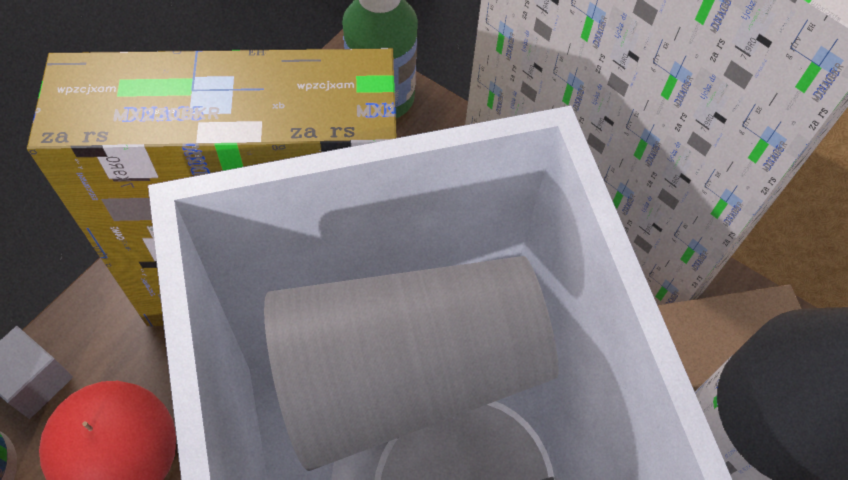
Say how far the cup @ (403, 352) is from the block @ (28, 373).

12.0 inches

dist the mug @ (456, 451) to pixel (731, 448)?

6.2 inches

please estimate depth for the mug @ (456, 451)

18.7 inches

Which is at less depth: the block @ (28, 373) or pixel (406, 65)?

The block @ (28, 373)

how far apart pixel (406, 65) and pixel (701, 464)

15.3 inches

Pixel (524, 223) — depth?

18.3 inches

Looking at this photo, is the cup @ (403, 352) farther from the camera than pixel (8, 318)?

No

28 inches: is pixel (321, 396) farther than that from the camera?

No

